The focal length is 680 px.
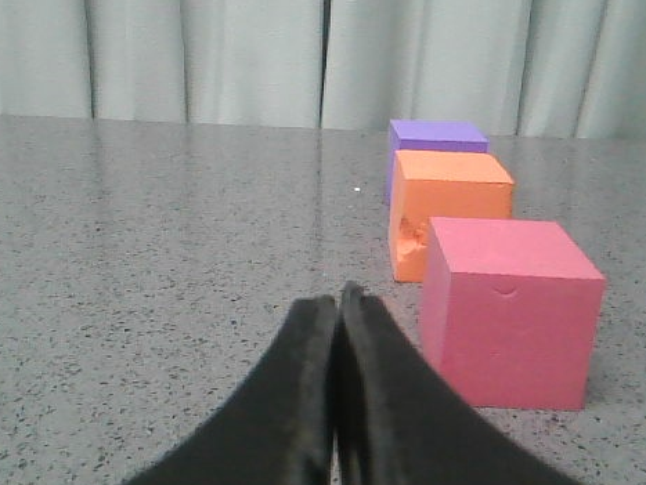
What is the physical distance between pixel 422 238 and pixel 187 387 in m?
0.153

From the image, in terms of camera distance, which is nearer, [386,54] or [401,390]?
[401,390]

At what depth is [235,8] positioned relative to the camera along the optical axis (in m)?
0.674

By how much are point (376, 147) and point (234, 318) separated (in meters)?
0.357

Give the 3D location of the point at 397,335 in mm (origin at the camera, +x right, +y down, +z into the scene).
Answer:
(11, 14, 103)

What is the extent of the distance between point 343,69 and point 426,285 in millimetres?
429

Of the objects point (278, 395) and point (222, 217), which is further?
point (222, 217)

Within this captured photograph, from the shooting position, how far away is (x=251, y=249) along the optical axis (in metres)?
0.417

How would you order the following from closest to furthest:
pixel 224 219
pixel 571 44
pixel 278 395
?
1. pixel 278 395
2. pixel 224 219
3. pixel 571 44

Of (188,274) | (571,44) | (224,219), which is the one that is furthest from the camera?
(571,44)

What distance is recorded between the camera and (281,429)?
7.7cm

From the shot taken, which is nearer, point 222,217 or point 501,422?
point 501,422

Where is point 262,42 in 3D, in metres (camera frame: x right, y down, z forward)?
(-0.063, -0.207, 0.686)

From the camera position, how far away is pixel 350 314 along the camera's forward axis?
111 millimetres

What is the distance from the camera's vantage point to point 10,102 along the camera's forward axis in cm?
70.8

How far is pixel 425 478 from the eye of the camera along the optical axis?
6.7cm

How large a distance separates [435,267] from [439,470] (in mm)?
226

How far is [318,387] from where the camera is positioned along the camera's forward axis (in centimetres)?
9.0

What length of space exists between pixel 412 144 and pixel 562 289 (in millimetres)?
211

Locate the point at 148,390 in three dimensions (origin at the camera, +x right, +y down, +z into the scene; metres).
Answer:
(-0.071, 0.060, 0.284)

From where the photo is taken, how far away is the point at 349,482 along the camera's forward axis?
97mm

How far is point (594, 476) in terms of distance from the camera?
247 mm
